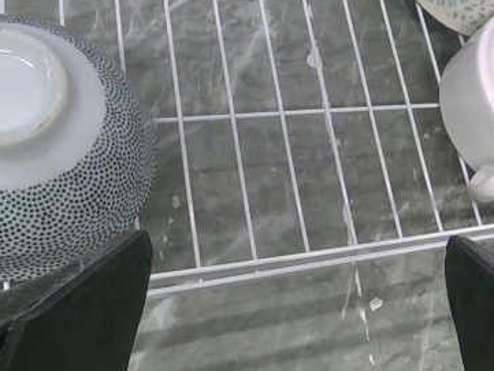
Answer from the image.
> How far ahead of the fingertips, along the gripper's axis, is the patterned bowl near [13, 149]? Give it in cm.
Estimated 4.6 cm.
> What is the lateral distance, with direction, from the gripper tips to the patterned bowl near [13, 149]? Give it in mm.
104 mm to the left, approximately.
